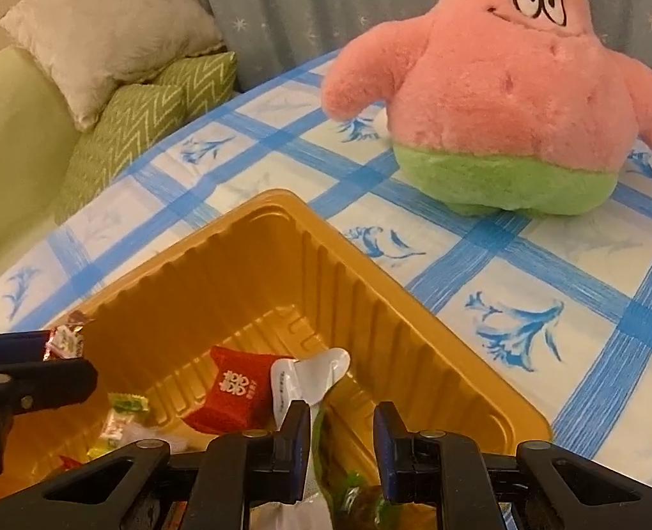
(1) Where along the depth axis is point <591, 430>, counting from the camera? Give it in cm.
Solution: about 20.3 cm
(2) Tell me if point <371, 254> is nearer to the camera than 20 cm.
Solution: no
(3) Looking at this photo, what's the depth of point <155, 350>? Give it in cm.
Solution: about 27.3 cm
